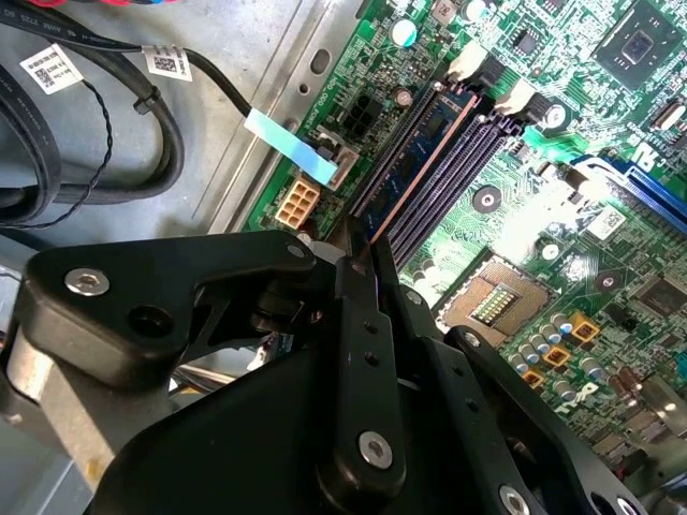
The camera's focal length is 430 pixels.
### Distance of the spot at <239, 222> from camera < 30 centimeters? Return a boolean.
True

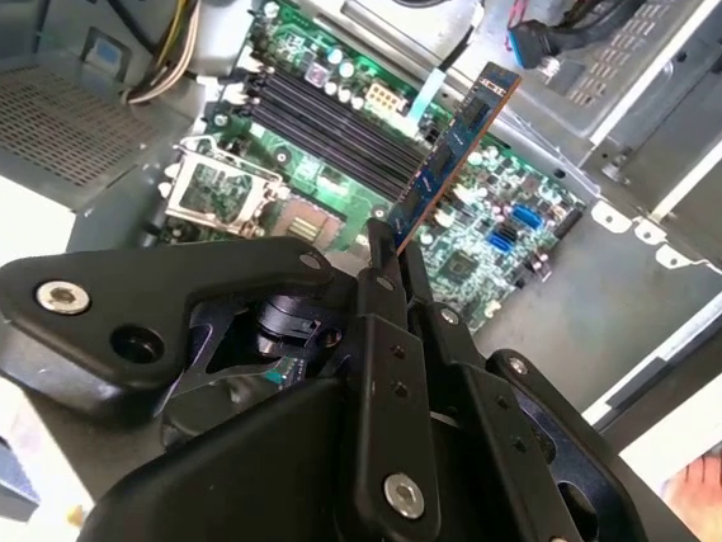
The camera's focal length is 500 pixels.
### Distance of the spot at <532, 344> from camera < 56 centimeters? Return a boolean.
True

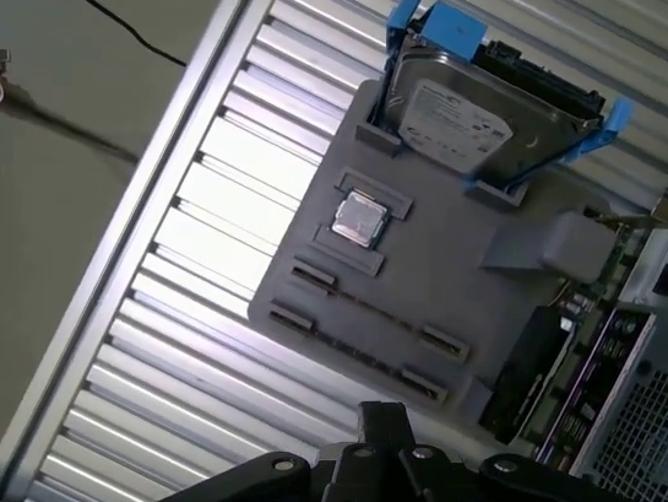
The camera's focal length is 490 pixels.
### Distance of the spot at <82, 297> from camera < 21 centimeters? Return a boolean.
False

